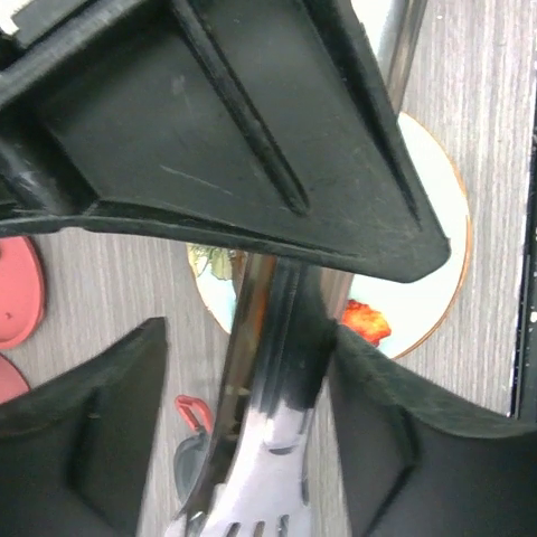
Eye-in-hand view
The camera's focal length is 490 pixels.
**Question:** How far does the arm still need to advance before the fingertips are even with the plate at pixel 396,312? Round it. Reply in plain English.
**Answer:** In the gripper's forward direction, the gap from the tips to the plate at pixel 396,312 measures 11 centimetres.

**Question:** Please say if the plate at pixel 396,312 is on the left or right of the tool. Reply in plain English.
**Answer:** In the photo, the plate at pixel 396,312 is found to the right of the gripper.

